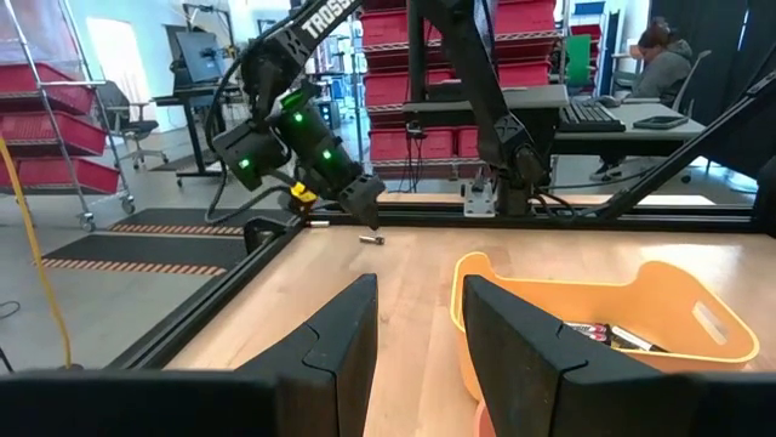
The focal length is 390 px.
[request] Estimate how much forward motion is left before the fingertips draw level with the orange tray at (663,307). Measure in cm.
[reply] 20.9 centimetres
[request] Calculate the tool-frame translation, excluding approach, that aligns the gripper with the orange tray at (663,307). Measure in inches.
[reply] 9.3 inches to the right, 5.4 inches down
